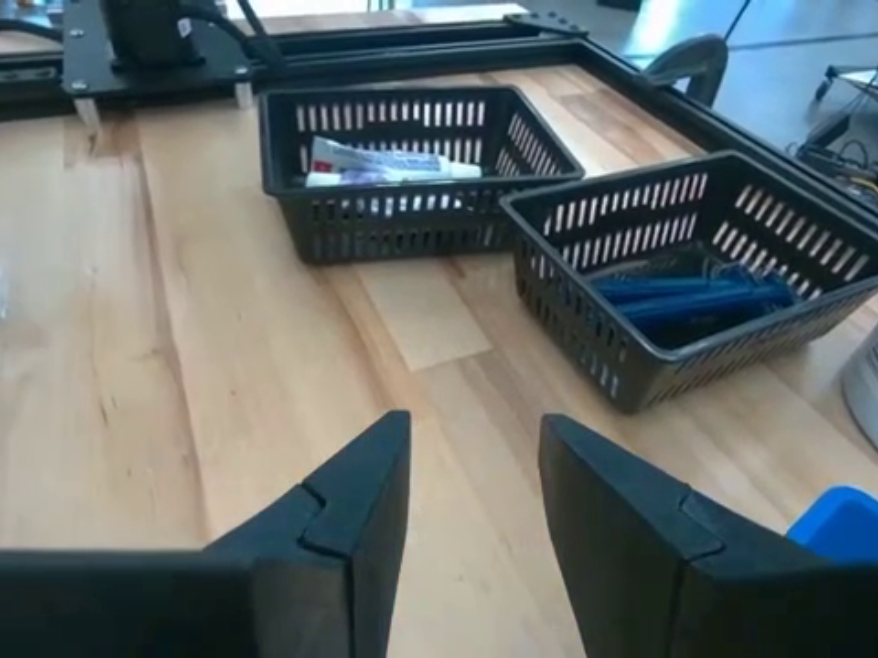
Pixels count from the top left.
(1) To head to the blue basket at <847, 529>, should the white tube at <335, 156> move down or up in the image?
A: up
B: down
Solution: B
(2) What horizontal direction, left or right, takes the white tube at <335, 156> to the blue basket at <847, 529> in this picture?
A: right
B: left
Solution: A
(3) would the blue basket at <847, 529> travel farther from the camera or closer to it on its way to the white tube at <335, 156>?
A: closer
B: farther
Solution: B
